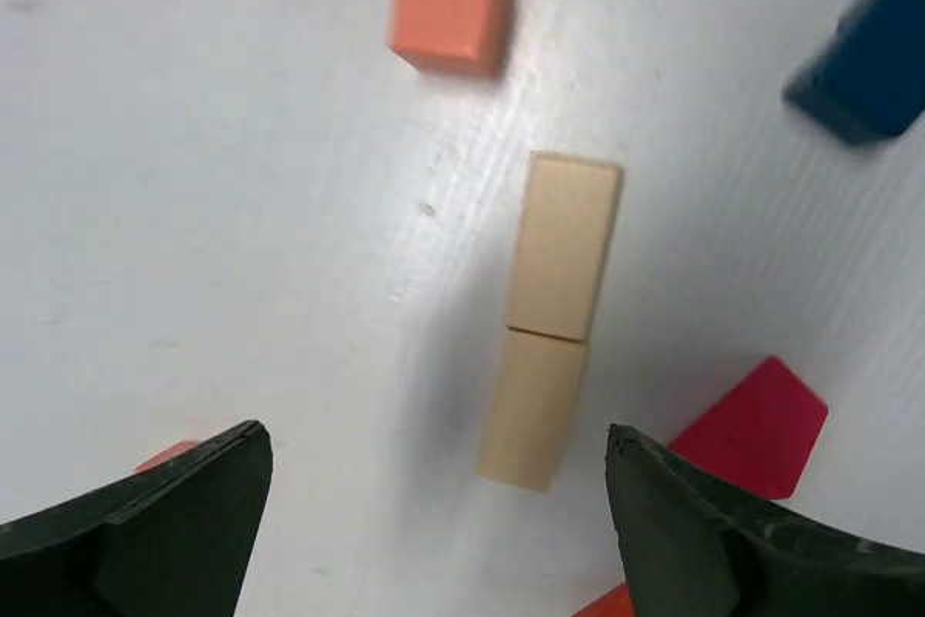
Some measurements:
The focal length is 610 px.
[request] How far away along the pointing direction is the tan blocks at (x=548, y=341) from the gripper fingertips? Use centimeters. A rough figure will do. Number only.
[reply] 6
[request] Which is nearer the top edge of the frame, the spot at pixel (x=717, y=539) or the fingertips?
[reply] the fingertips
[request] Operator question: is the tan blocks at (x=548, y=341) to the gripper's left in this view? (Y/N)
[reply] N
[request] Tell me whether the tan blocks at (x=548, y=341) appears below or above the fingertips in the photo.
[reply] above
